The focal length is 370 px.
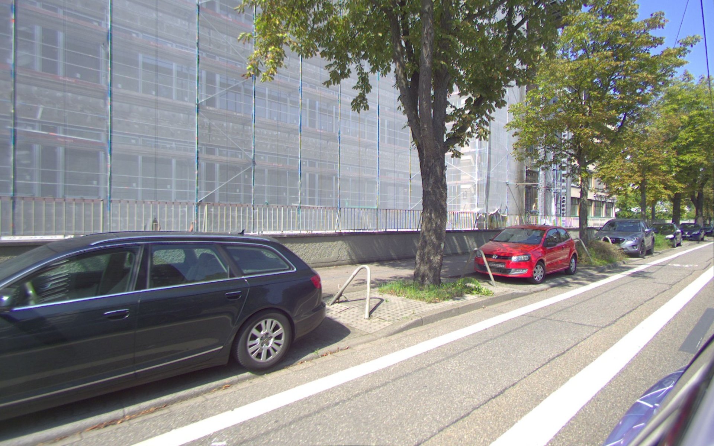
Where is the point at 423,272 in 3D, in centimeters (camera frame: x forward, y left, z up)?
(738, -142, -104)

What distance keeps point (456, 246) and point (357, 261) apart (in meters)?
5.39

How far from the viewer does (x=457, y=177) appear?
27.3 metres

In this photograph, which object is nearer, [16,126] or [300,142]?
[16,126]

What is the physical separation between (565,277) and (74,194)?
15.9m

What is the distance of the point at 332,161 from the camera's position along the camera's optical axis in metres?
20.2

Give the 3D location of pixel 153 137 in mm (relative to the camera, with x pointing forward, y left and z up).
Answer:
(14383, 7729, 3061)

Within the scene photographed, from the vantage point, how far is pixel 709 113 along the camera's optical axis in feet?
81.6

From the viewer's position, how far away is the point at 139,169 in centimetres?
1410

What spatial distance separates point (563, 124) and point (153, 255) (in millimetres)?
13866

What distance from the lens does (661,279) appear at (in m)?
9.58

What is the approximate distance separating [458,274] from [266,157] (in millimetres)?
12656

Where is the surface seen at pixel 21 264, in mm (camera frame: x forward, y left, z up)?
(3059, 2743, -363)

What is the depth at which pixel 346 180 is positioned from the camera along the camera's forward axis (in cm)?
2096

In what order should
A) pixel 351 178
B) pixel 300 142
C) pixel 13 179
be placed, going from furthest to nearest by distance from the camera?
pixel 351 178 → pixel 300 142 → pixel 13 179

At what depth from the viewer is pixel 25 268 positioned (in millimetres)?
2939

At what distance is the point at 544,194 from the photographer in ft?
103

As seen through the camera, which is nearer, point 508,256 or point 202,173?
point 508,256

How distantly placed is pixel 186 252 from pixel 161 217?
14049mm

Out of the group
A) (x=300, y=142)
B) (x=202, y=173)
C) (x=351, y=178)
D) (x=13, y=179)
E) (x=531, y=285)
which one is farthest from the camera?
(x=351, y=178)

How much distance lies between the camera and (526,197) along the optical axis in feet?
106

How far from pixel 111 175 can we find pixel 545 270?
14579 mm

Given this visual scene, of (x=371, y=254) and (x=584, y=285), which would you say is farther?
(x=371, y=254)
